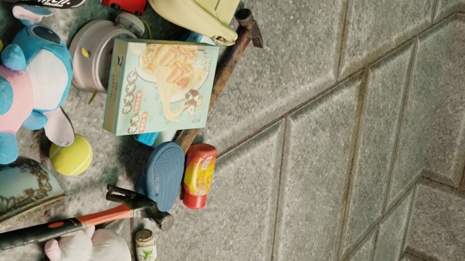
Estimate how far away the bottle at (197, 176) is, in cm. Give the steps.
Opposite edges: (203, 142), (190, 208)
Physical size ~ 13.9 cm
Apparent size = sqrt((203 - 190)**2 + (208 - 142)**2) = 67 px
Focal length ~ 580 px
Distance = focal length * physical size / apparent size = 580 * 13.9 / 67 = 120.3 cm
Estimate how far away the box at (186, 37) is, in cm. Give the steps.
Opposite edges: (202, 34), (148, 146)
Physical size ~ 22.7 cm
Apparent size = sqrt((202 - 148)**2 + (146 - 34)**2) = 124 px
Distance = focal length * physical size / apparent size = 580 * 22.7 / 124 = 106.2 cm
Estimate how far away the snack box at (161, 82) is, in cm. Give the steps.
Opposite edges: (107, 87), (212, 87)
Physical size ~ 16.6 cm
Apparent size = 212 - 107 = 105 px
Distance = focal length * physical size / apparent size = 580 * 16.6 / 105 = 91.7 cm
